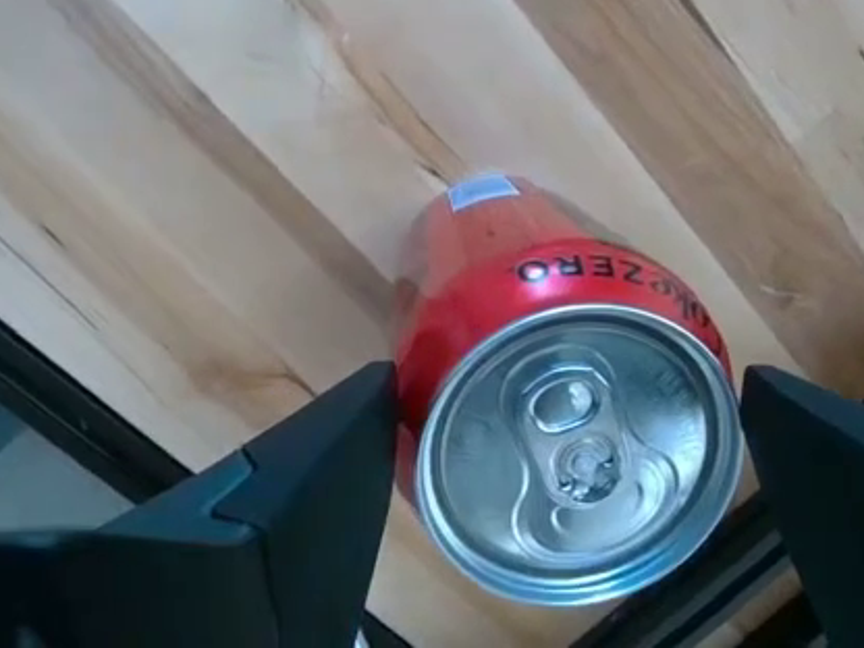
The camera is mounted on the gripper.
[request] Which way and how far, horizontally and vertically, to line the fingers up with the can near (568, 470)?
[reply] Left 0.3cm; down 1.2cm.
